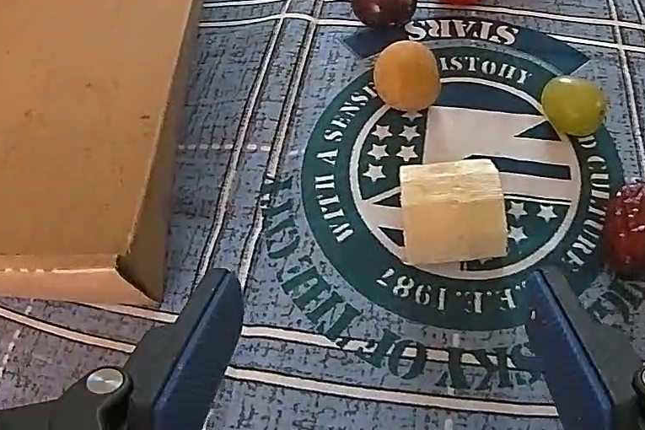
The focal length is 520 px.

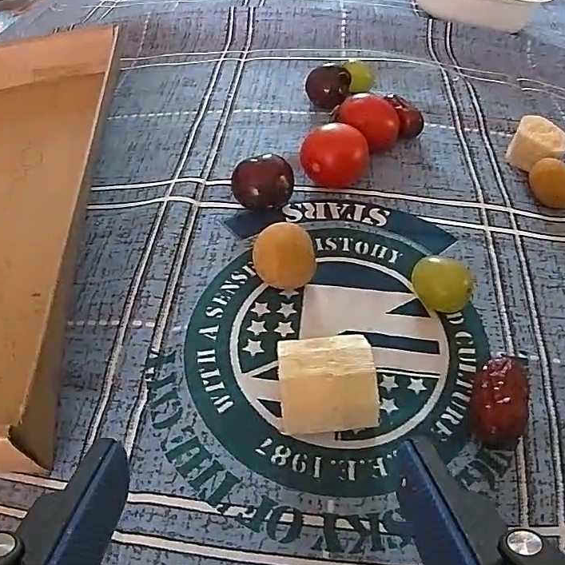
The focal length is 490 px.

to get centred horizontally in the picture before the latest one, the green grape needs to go left.
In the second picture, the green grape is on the right.
